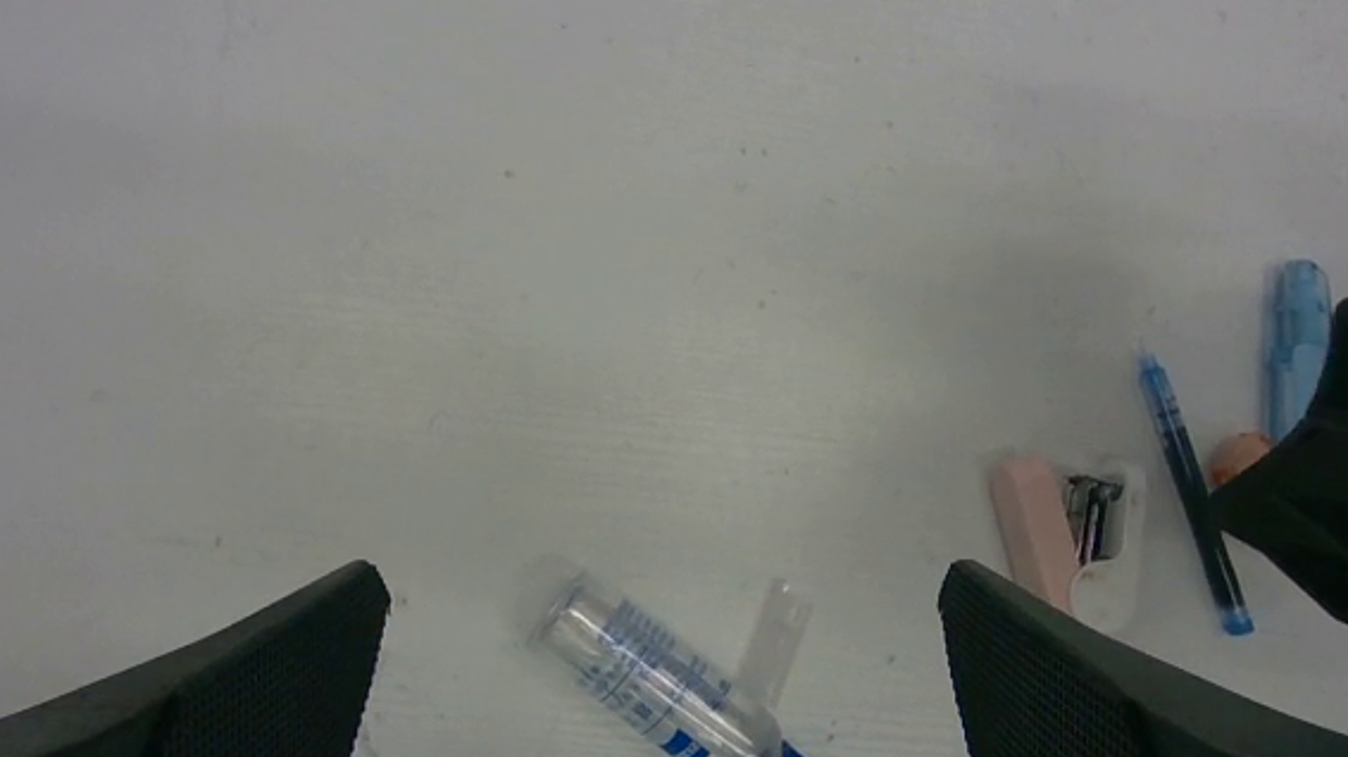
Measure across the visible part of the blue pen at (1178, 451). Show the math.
Actual size: about 11.8 cm
Edge pixels: (1144, 350), (1241, 634)
Apparent size = sqrt((1241 - 1144)^2 + (634 - 350)^2) = 300 px
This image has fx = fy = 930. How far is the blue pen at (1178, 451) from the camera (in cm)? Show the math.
Depth = focal length * actual size / apparent size = 930 * 11.8 / 300 = 36.6 cm
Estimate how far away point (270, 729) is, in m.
0.108
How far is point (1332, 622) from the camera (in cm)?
37.7
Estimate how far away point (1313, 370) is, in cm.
37.2
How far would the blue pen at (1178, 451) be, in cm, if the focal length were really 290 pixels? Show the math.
Depth = focal length * actual size / apparent size = 290 * 11.8 / 300 = 11.4 cm
